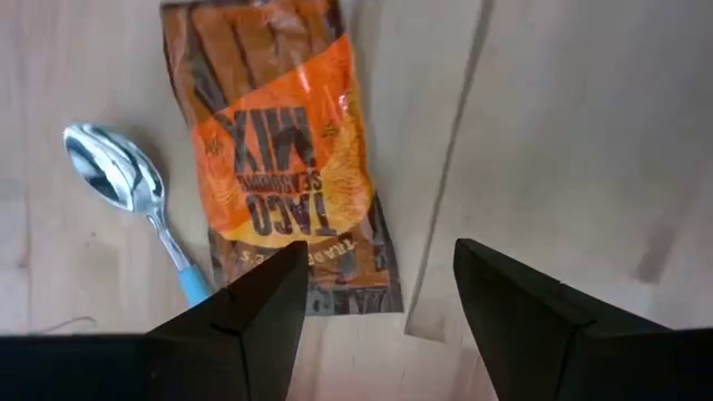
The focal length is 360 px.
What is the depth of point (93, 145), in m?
0.136
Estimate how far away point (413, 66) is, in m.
0.130
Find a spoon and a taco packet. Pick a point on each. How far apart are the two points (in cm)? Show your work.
Spoon: pixel (123, 183), depth ~ 14.2 cm
Taco packet: pixel (283, 167), depth ~ 12.8 cm
Difference in the image plane ~ 6.6 cm
Depth difference = 14.2 - 12.8 = 1.4 cm
Distance = sqrt(difference in the image plane**2 + depth difference**2) = sqrt(6.6**2 + 1.4**2) = 6.7 cm
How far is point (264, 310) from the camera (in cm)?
6.7
